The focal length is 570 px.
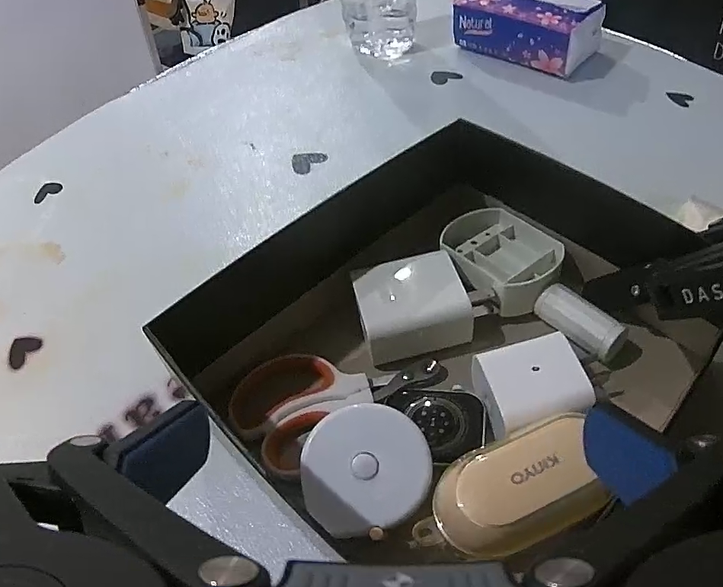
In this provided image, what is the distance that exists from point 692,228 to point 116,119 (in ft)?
1.556

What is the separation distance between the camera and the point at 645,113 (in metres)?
0.397

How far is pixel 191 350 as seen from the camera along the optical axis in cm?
23.5

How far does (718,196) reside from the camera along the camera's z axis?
1.068ft

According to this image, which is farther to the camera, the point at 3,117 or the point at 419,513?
the point at 3,117

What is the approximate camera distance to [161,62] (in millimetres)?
1166

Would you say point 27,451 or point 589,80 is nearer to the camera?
point 27,451

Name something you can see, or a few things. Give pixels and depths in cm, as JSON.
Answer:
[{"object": "beige case", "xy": [523, 483], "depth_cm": 18.2}, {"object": "white round tape measure", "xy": [365, 468], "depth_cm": 21.0}, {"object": "white cube", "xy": [530, 386], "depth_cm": 22.3}, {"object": "white cylinder", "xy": [580, 324], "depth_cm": 24.8}, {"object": "white charger", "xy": [408, 303], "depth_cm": 25.6}, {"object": "black watch", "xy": [436, 414], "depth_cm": 23.5}]

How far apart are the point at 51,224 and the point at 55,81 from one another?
81.6cm

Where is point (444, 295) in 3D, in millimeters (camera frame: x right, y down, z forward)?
(38, 1, 257)

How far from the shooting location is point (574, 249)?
27.6cm

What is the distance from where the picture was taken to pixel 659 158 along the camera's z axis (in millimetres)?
357

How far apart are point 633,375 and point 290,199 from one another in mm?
233

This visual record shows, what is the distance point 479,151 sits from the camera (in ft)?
0.951

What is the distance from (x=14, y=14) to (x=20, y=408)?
37.63 inches

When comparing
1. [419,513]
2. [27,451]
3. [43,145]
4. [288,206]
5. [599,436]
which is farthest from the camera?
[43,145]

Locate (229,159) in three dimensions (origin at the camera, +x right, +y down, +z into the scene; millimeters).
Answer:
(-98, -98, 404)

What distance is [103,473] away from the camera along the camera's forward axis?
0.083 meters
